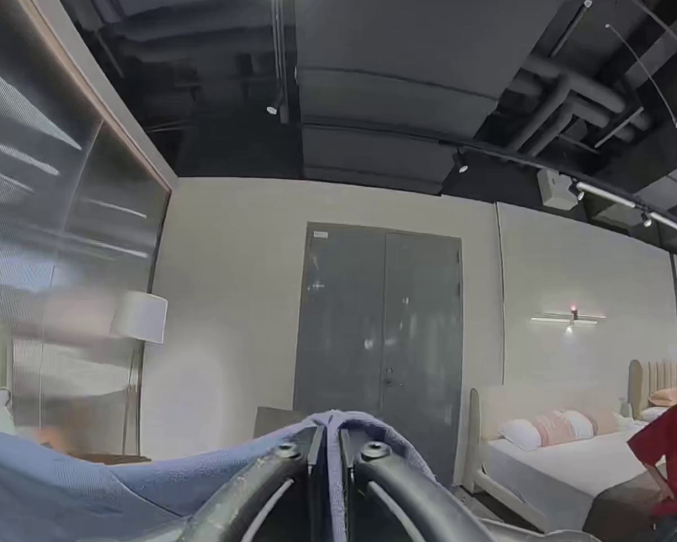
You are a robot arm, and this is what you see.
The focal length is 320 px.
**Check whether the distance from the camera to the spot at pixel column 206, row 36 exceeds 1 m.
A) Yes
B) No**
A) Yes

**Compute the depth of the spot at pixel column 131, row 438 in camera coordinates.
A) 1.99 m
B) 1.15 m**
A) 1.99 m

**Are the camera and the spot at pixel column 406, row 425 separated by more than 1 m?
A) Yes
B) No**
A) Yes

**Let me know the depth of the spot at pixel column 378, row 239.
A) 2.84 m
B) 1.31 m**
A) 2.84 m

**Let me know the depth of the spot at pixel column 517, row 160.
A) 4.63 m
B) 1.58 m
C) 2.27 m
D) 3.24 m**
C) 2.27 m

